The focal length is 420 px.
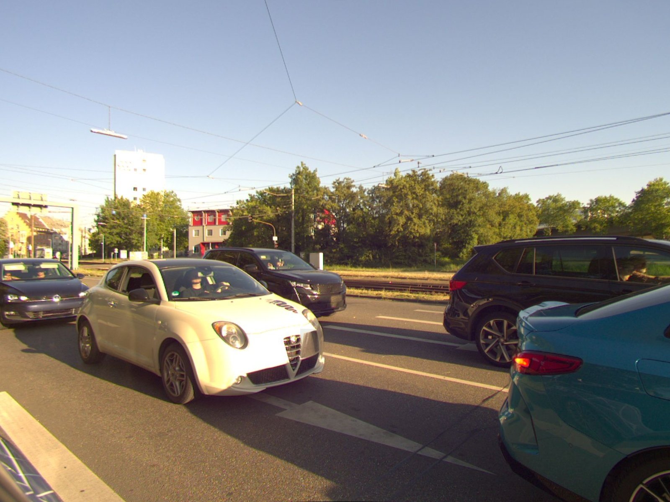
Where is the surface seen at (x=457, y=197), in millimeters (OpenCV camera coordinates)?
(14562, -6178, 49394)

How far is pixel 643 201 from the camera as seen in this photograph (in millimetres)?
71763

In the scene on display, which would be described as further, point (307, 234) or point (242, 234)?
point (242, 234)

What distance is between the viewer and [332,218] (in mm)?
60489

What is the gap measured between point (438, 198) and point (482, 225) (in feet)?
20.9

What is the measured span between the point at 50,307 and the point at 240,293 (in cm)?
616

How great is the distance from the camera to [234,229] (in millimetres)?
68992

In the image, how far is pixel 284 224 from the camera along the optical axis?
63726 millimetres

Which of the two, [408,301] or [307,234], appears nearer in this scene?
[408,301]

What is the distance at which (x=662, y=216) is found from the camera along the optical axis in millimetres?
70365

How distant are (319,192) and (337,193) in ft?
8.09

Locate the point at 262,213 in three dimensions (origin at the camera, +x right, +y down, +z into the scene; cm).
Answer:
(-1064, -548, 6217)

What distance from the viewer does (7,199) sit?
34.7 meters

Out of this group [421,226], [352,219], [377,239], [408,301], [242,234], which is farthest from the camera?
[242,234]

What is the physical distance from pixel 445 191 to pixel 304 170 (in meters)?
22.3

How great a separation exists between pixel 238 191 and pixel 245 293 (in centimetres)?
2223

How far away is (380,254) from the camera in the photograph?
50.7 metres

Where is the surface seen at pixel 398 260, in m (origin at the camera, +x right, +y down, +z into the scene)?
(7.38, 1.11, 48.26)

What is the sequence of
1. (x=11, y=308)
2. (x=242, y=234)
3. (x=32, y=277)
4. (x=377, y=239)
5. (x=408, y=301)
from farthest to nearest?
(x=242, y=234) → (x=377, y=239) → (x=408, y=301) → (x=32, y=277) → (x=11, y=308)

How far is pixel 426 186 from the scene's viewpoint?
48633 mm

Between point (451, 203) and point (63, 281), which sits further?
point (451, 203)

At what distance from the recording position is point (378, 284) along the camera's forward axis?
23.2 meters

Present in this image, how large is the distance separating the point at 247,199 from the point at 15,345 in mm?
59239
